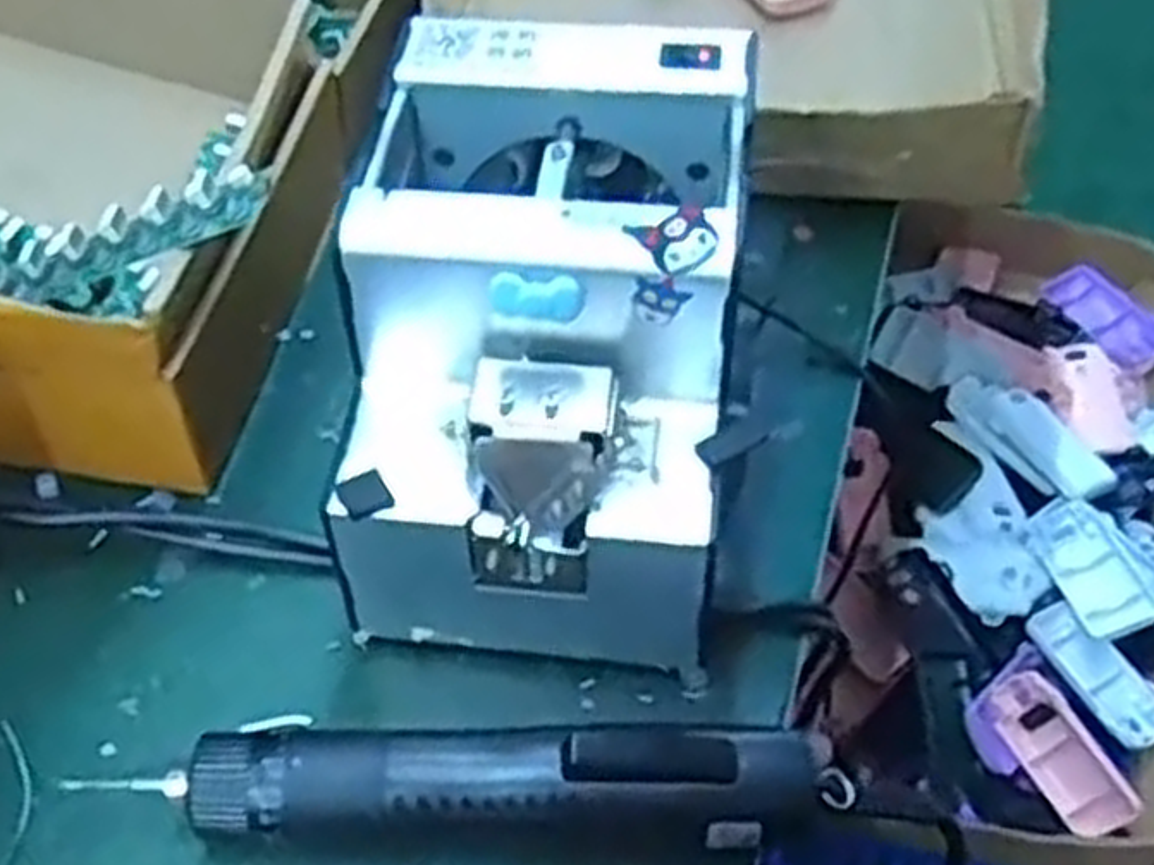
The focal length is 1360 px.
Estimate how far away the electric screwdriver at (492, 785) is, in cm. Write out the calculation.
Edges: (72, 780), (822, 794)
Actual size parallel to the image plane ≈ 24.3 cm
Size in the image = √((822 - 72)² + (794 - 780)²) = 750 px
Distance from the camera = focal length · actual size / size in the image = 1360 · 24.3 / 750 = 44.1 cm
